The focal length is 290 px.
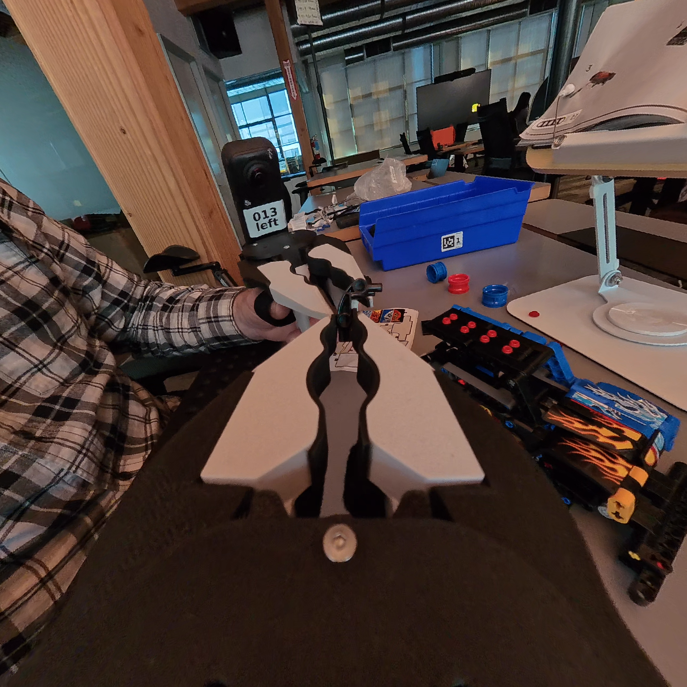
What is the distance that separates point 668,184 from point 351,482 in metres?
2.76

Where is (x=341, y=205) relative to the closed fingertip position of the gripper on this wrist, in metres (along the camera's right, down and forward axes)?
(-0.006, -0.465, 0.847)

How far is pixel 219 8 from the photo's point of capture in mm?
4368

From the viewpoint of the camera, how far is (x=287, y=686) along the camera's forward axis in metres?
0.04

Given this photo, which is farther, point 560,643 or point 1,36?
point 1,36

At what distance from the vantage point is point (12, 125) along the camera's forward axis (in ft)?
5.77

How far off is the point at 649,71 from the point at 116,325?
0.61m

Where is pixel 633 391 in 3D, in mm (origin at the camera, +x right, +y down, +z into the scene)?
(242, 40, 241)

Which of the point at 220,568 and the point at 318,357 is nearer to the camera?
the point at 220,568

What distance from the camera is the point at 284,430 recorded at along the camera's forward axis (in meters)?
0.07

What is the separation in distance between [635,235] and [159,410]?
783 mm

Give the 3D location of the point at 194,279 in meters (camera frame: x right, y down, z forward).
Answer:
(-0.388, -0.167, 0.751)

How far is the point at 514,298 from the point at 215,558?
1.455 ft

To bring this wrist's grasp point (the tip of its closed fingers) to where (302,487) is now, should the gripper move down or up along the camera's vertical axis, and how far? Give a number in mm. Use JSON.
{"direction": "down", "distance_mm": 52}

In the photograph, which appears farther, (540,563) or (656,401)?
(656,401)

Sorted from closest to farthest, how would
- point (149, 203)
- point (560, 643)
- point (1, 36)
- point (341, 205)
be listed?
point (560, 643) < point (149, 203) < point (341, 205) < point (1, 36)

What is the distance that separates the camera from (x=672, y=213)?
1703 millimetres

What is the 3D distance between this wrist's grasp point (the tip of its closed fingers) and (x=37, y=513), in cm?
27.7

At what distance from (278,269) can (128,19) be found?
72.3 centimetres

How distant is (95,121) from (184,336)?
541 mm

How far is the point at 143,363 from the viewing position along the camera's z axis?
1.779ft

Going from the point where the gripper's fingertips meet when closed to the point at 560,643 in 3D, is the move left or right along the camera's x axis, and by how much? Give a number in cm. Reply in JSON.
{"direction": "right", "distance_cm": 2.9}

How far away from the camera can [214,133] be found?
4431 millimetres

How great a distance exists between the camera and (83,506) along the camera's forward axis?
245mm

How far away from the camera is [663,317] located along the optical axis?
289 millimetres

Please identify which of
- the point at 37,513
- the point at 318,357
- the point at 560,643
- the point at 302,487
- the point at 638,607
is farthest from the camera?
the point at 37,513

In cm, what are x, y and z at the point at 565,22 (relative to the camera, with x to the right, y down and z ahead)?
(58.9, -85.0, 76.4)
